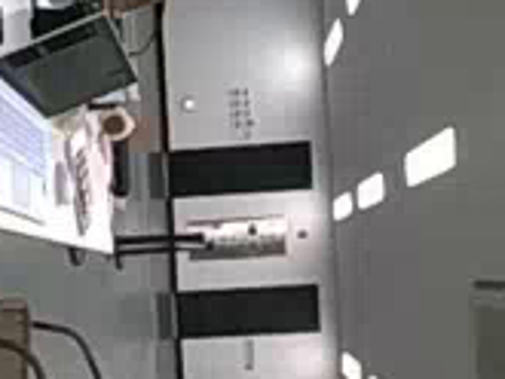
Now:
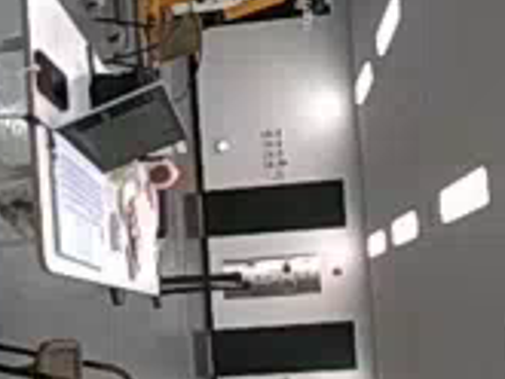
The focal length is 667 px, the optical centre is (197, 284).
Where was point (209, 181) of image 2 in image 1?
[175, 140]
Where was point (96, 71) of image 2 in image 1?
[39, 6]
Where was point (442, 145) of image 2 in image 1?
[410, 106]
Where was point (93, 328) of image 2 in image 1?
[49, 289]
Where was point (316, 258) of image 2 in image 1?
[282, 220]
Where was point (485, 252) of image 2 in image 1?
[450, 215]
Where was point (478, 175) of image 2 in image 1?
[446, 137]
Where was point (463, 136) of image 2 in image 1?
[432, 96]
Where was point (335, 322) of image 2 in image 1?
[298, 285]
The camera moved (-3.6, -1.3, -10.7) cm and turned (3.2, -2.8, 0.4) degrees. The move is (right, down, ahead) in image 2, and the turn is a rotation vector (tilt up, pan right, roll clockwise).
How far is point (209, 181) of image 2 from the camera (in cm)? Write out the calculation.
In image 1: (175, 140)
Lens distortion: small
Without the rotation = (175, 140) rotated by (-3.2, 2.8, -0.4) degrees = (207, 179)
Shift in x = 207 - 209 = -2 px, too small to triangulate
Depth by eye: about 900.7 cm
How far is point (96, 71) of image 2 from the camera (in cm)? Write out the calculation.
In image 1: (39, 6)
Lens distortion: small
Without the rotation = (39, 6) rotated by (-3.2, 2.8, -0.4) degrees = (74, 52)
Shift in x = 74 - 96 = -22 px
Pixels from centre = 74 - 197 = -123 px
Depth = (focal length * move right - pixels from centre * move ahead) / shift = (667 * (-3.6) - (-123) * (-10.7)) / (-22) = (-2401.2 - 1316.1) / (-22) = -3717.3 / (-22) = 169.0 cm
